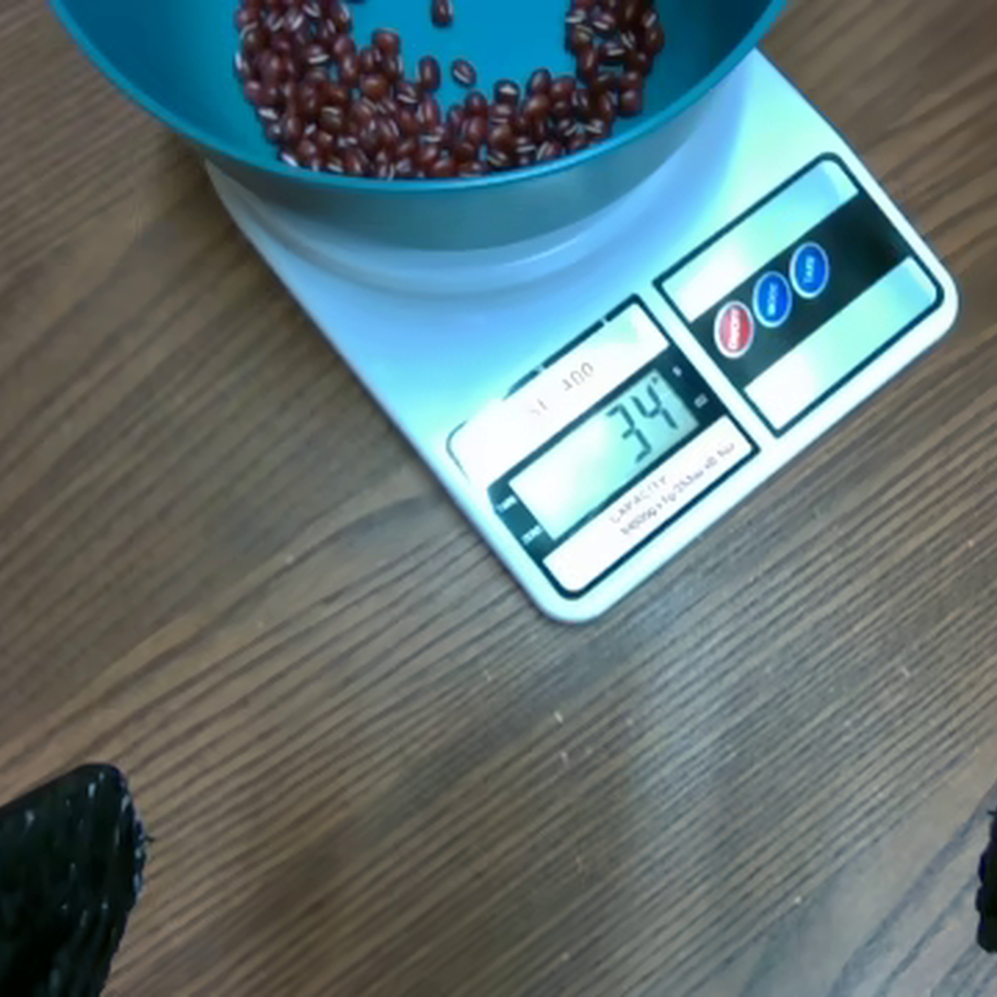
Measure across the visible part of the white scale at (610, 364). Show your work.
Actual span ≈ 15.1 cm
Edge pixels: (386, 410), (796, 88)
Apparent span = sqrt((796 - 386)^2 + (410 - 88)^2) = 521 px
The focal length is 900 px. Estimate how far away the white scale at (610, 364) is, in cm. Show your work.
Distance = focal length * actual span / apparent span = 900 * 15.1 / 521 = 26.1 cm
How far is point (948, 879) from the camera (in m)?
0.242
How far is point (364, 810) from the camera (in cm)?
24.2
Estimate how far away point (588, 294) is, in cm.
24.8
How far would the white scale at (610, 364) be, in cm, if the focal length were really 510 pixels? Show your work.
Distance = focal length * actual span / apparent span = 510 * 15.1 / 521 = 14.8 cm
